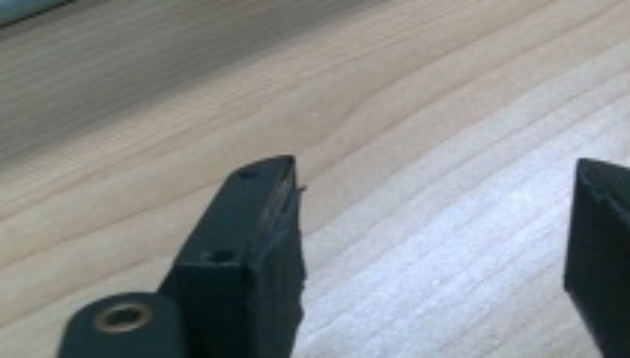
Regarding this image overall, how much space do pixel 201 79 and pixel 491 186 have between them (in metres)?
0.080

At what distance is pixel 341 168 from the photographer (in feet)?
0.528

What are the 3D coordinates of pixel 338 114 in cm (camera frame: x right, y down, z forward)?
(0.7, -1.6, 17.0)

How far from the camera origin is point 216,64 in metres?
0.179

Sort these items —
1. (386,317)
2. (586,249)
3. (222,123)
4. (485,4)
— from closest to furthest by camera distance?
(586,249), (386,317), (222,123), (485,4)

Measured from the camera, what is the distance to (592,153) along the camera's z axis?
161 millimetres

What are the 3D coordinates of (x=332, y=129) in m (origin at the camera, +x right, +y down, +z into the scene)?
(0.005, -0.012, 0.167)

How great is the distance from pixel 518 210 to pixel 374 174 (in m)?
0.036

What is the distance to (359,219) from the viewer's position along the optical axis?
153 mm

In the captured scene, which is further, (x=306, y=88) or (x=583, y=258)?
(x=306, y=88)

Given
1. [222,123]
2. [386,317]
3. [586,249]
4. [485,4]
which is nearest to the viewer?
[586,249]

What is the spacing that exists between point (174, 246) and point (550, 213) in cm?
8.9

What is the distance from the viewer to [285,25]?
7.33 inches

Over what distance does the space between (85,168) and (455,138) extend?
0.091 metres

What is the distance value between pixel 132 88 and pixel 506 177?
0.098 m

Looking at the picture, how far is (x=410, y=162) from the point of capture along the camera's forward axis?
0.161 meters

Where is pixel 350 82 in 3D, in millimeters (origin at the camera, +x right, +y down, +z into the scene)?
(10, -26, 175)

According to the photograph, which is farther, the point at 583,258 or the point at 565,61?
the point at 565,61

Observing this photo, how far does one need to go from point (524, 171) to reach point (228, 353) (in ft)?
0.338

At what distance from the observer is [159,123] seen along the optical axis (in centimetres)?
17.0

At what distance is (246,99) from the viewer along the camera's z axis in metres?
0.173

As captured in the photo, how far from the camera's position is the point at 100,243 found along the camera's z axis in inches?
6.00

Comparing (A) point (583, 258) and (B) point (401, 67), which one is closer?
(A) point (583, 258)
